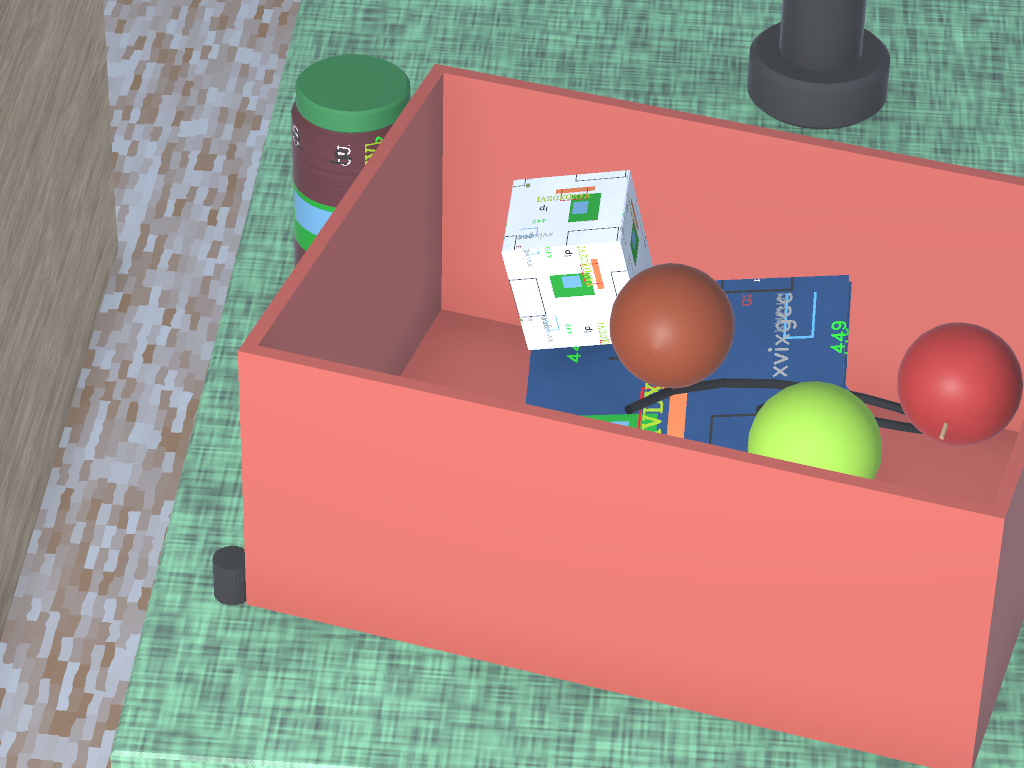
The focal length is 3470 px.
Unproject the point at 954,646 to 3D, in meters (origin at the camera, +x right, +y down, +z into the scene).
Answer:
(0.221, 0.131, 1.737)

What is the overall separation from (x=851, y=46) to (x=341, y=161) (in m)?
0.408

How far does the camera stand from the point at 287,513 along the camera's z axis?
6.013 ft

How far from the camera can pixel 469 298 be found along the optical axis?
208.8 cm

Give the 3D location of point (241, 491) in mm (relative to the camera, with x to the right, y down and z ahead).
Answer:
(-153, 61, 1960)

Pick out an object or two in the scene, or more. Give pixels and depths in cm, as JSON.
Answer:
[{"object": "cap", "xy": [229, 575], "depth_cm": 186.7}]

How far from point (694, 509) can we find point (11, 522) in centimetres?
156.2

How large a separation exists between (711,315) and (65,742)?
4.566 ft

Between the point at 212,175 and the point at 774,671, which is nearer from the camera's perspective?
the point at 774,671

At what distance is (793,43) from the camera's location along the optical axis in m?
2.265

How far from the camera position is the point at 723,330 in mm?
1831

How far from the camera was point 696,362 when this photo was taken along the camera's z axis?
5.993 feet

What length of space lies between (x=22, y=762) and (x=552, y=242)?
129.9cm

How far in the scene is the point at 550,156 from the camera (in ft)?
6.593

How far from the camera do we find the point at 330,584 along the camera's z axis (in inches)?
72.92

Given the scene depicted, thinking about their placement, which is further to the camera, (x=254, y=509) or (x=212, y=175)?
(x=212, y=175)

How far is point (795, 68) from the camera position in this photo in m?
2.270

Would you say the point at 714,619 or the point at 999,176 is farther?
the point at 999,176
